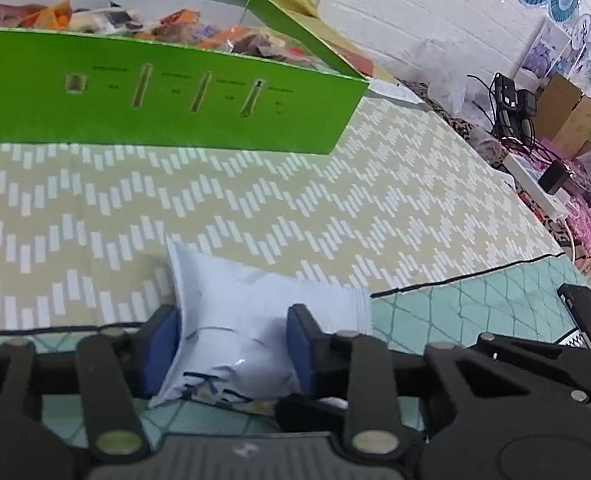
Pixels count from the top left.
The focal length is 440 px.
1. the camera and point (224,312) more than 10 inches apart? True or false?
False
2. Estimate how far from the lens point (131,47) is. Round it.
8 inches or so.
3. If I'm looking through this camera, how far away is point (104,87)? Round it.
Roughly 8 inches from the viewpoint.
